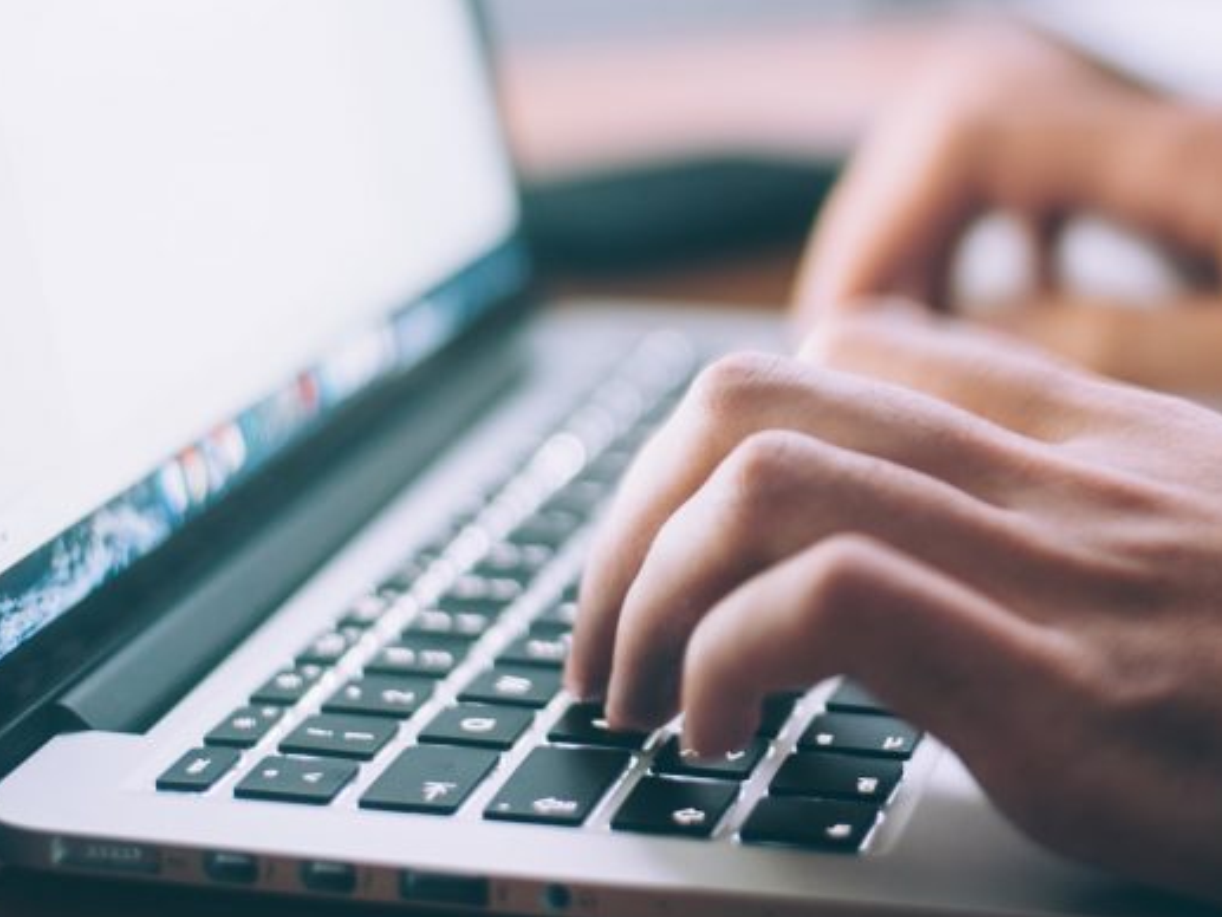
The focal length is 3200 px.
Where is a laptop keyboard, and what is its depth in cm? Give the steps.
Location: (504, 703)
Edges: (209, 726), (915, 733)
Apparent span = √((915 − 209)² + (733 − 726)²) = 706 px
Actual span ≈ 10.5 cm
Distance from the camera = focal length × actual span / apparent span = 3200 × 10.5 / 706 = 47.6 cm
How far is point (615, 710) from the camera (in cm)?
46.4
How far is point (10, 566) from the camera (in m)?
0.479
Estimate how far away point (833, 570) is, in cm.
43.3
